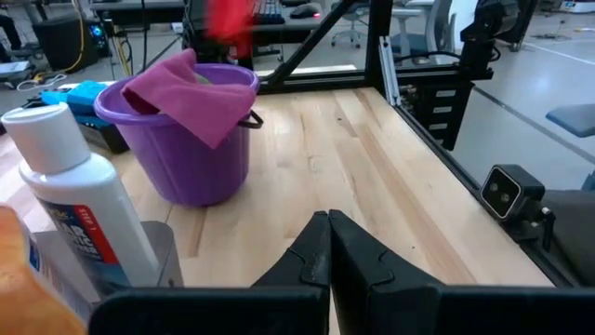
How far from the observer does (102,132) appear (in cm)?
43.6

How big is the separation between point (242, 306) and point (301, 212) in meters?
0.315

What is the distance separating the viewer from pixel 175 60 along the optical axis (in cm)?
28.5

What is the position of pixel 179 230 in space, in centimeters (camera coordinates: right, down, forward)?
(-13.2, 6.5, 33.0)

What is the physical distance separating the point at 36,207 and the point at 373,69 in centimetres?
62.4

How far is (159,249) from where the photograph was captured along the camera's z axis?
204mm

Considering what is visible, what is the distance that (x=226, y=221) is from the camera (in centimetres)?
34.1

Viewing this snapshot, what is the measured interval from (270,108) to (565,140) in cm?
232.0

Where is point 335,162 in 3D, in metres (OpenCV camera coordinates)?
(0.050, -0.012, 0.433)

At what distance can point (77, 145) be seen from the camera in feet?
0.500

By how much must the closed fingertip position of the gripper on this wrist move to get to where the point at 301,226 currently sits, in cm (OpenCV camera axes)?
(-0.9, 4.2, 22.0)

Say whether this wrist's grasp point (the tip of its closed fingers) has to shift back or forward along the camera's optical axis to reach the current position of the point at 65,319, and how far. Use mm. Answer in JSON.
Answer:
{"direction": "forward", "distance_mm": 27}

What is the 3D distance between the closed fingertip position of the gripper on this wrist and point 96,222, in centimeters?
13.0

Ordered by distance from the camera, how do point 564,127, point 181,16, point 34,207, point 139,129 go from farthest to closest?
point 181,16
point 564,127
point 34,207
point 139,129

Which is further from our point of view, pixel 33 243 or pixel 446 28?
pixel 446 28

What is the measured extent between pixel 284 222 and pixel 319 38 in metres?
0.427

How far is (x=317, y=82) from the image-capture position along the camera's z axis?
2.193 feet

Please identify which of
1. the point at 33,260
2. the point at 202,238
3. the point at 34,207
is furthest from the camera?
the point at 34,207

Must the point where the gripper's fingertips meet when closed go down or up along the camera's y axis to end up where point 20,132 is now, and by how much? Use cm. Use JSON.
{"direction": "up", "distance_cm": 3.7}

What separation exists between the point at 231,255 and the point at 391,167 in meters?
0.244

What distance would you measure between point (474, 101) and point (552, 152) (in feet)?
2.816

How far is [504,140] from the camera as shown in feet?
6.699

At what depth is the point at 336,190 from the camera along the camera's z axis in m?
0.381

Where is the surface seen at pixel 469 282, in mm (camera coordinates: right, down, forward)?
(149, 99, 264)

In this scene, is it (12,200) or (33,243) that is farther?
(12,200)

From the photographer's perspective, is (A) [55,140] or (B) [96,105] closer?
(A) [55,140]

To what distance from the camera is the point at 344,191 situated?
379mm
